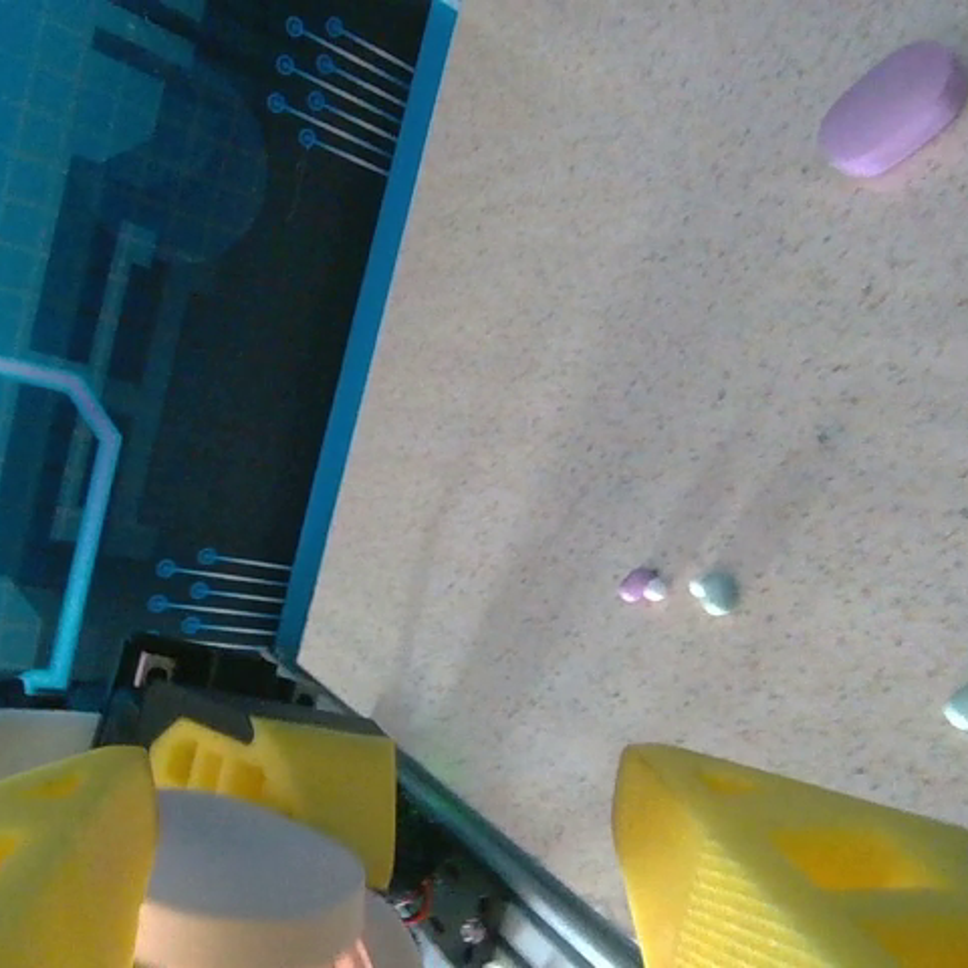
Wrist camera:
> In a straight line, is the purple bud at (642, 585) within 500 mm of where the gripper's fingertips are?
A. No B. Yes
B
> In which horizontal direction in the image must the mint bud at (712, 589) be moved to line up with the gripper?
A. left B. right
A
